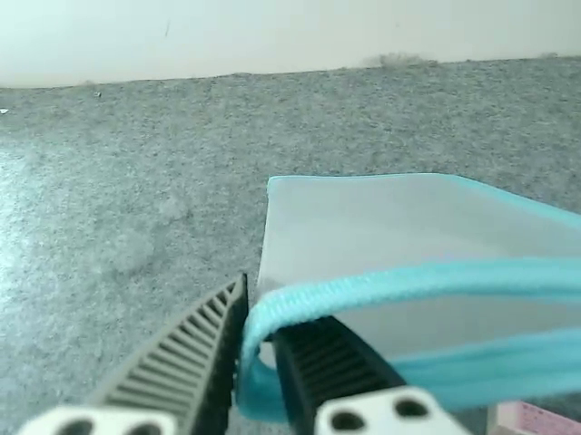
depth reading for the surface at (215, 333) = 10.1 centimeters
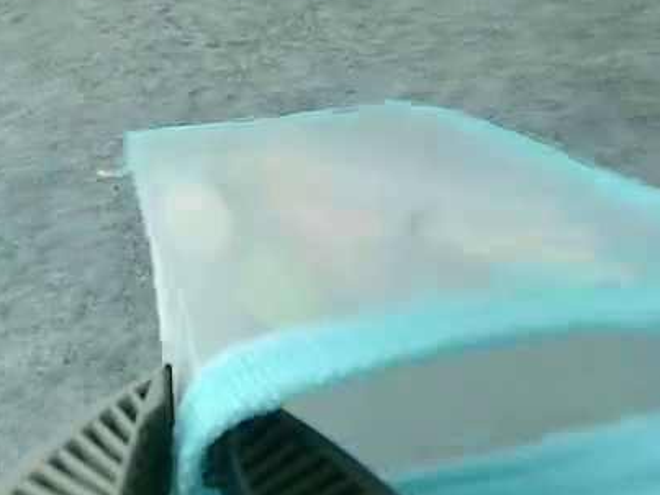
depth reading for the surface at (112, 159) = 30.7 centimeters
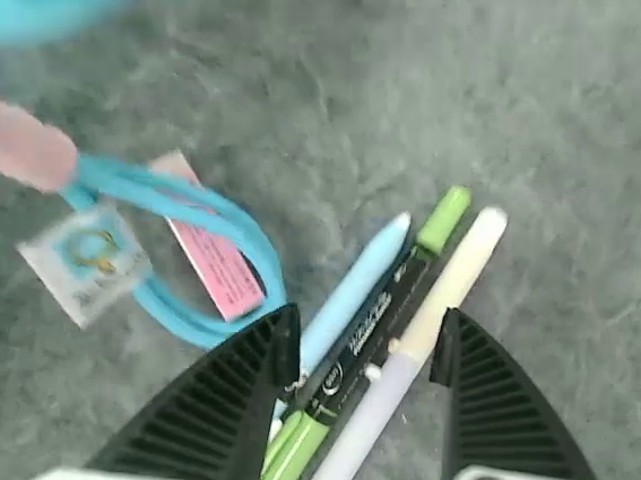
depth reading for the surface at (83, 132) = 18.9 centimeters
